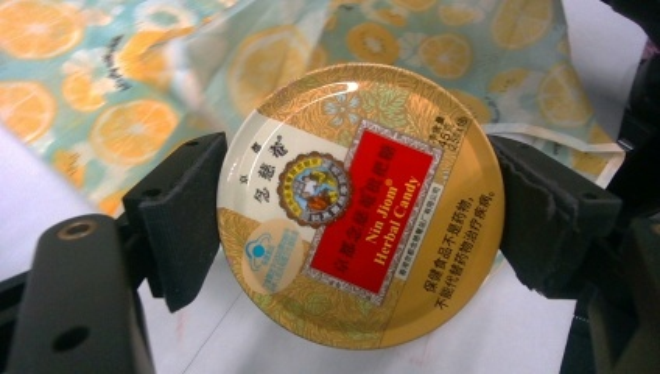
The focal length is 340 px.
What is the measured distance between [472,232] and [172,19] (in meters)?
0.283

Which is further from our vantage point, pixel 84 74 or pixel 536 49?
pixel 536 49

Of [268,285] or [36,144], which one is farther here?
[36,144]

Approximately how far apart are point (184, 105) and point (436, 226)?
0.712 feet

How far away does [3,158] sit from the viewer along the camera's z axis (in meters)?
0.207

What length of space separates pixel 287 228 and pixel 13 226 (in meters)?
0.211

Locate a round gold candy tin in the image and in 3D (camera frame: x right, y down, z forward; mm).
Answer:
(360, 204), at (7, 4, 76)

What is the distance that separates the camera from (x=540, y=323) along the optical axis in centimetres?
23.0

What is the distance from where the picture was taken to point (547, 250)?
0.229 ft

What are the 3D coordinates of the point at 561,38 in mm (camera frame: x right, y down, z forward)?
(178, -115, 258)

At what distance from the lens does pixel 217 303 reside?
199 millimetres

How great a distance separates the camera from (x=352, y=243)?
7.6cm

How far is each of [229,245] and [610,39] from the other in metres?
0.450

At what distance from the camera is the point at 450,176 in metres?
0.076

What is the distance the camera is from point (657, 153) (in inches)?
12.56

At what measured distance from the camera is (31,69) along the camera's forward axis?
0.731 ft

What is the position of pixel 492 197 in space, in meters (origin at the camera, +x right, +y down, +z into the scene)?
(0.037, 0.002, 0.076)

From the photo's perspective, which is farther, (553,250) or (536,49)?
(536,49)
